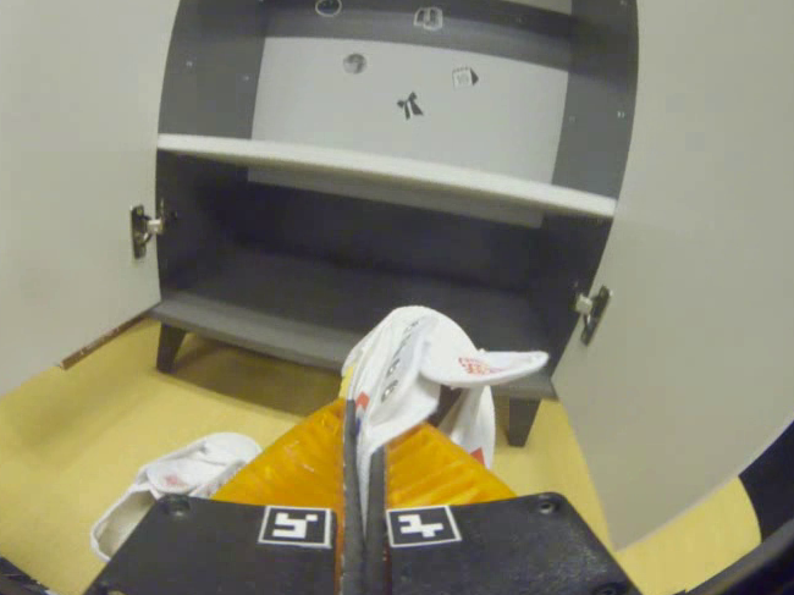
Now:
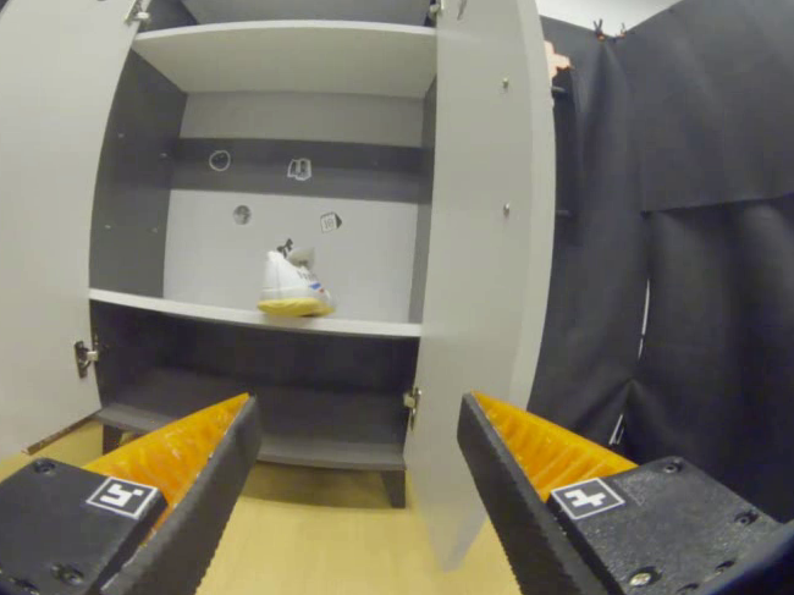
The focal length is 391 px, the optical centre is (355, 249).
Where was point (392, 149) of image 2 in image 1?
[539, 12]
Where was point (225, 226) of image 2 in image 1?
[333, 75]
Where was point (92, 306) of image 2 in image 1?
[160, 158]
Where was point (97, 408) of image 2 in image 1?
[154, 301]
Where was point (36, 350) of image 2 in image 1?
[74, 218]
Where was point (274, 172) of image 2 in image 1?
[396, 21]
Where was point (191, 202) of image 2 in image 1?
[291, 48]
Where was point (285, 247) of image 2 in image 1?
[408, 100]
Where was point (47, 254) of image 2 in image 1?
[102, 88]
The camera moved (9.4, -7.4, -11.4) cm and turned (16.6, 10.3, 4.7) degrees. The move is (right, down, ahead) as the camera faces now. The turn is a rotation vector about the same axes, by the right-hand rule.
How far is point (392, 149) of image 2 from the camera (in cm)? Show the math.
Same point in image 1: (539, 12)
Lens distortion: too large to triangulate
Depth ≈ 72.2 cm
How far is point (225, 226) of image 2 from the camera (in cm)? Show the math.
Same point in image 1: (333, 75)
Lens distortion: too large to triangulate
Depth ≈ 73.0 cm
